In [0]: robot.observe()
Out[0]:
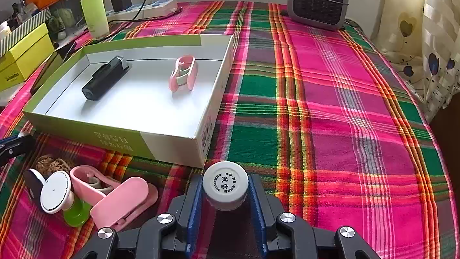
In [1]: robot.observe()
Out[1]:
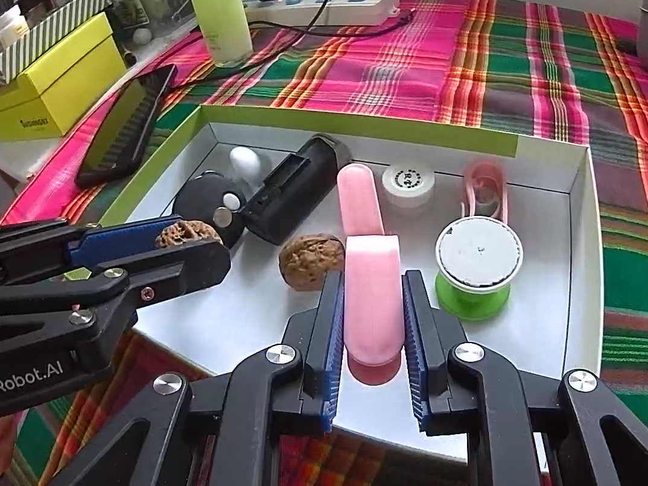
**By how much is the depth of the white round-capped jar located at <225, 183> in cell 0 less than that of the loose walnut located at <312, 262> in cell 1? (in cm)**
4.0 centimetres

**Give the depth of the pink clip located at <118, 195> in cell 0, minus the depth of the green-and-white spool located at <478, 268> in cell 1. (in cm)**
-2.5 centimetres

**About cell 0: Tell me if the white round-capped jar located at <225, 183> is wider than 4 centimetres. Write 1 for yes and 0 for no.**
0

